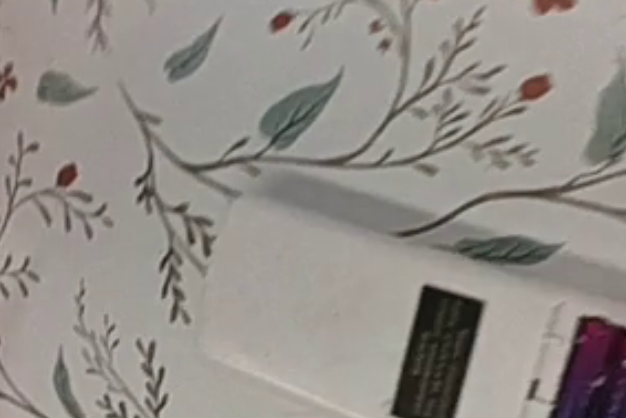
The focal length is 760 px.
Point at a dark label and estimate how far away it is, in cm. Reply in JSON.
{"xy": [447, 317], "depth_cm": 19.1}
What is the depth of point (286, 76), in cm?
23.1
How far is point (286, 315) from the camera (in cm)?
20.5
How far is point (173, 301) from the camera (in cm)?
23.6
